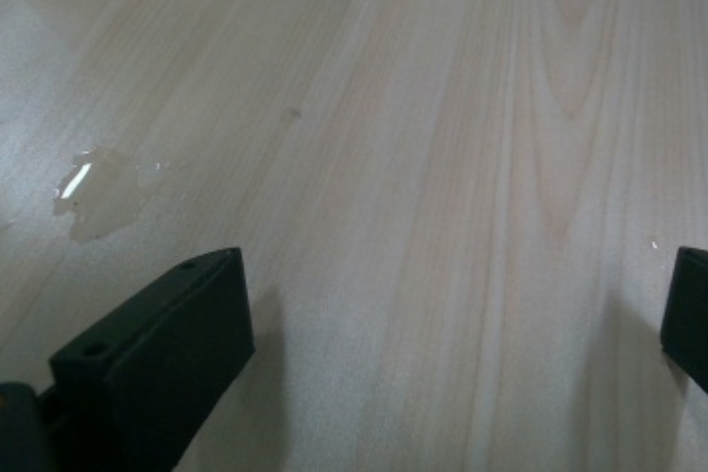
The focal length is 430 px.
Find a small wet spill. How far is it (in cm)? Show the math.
Location: (107, 185)
Opposite edges: (76, 238), (123, 156)
Span in pixels = √((123 − 76)² + (238 − 156)²) = 95 px
Real span ≈ 2.6 cm
Depth = focal length × real span / span in pixels = 430 × 2.6 / 95 = 11.8 cm
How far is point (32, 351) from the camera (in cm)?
9.5
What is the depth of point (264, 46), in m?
0.140
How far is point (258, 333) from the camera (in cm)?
9.8
